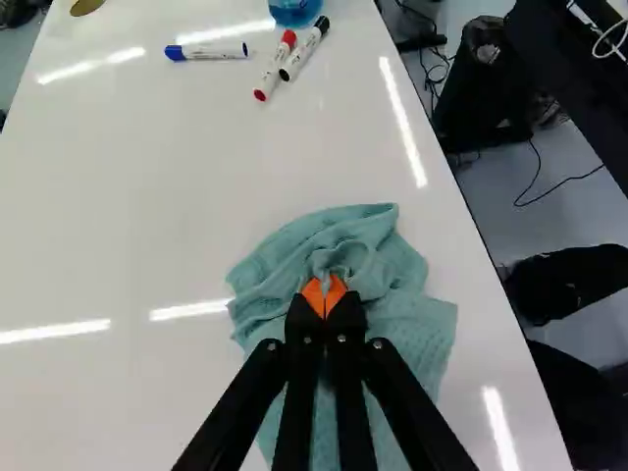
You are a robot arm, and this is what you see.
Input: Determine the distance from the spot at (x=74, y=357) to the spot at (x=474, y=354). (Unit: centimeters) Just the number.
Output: 37
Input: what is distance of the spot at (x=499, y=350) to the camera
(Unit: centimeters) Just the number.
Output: 20
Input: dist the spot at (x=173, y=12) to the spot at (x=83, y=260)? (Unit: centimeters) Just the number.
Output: 43
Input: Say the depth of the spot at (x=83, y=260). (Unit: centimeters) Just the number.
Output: 24
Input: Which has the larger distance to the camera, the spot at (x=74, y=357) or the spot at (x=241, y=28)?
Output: spot at (x=241, y=28)
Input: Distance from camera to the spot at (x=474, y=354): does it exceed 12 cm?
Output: Yes
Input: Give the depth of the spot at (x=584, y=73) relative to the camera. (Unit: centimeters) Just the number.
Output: 42
